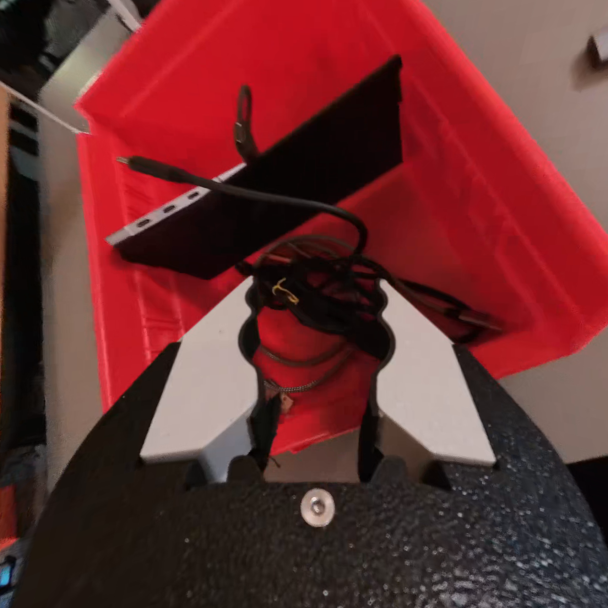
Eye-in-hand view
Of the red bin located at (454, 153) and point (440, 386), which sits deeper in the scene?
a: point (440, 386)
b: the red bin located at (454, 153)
b
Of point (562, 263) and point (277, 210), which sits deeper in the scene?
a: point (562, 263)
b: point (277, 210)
b
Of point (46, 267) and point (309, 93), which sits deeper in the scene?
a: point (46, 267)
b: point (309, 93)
a
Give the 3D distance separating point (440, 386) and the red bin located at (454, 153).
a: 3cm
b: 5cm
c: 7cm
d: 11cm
d
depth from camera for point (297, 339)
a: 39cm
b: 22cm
b
